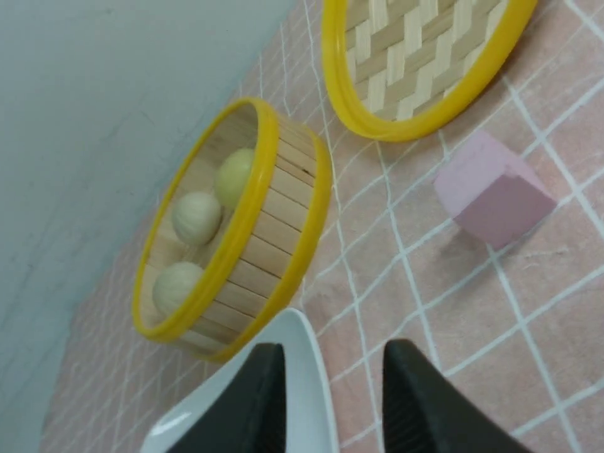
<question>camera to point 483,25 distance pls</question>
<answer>34.2 cm</answer>
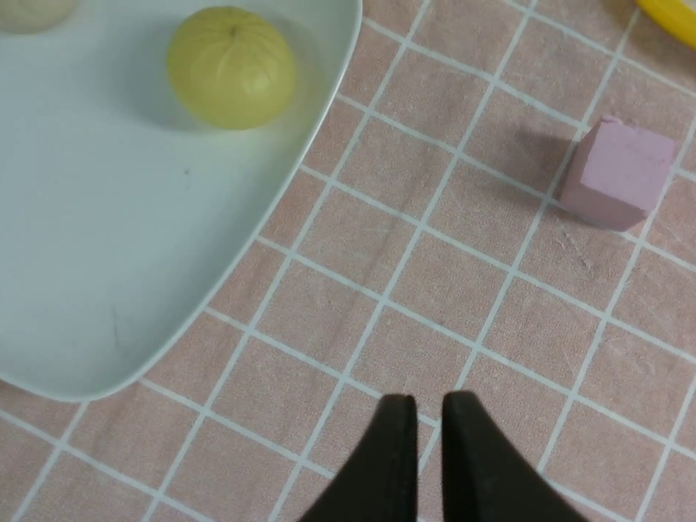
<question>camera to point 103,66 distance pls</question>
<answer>33.4 cm</answer>
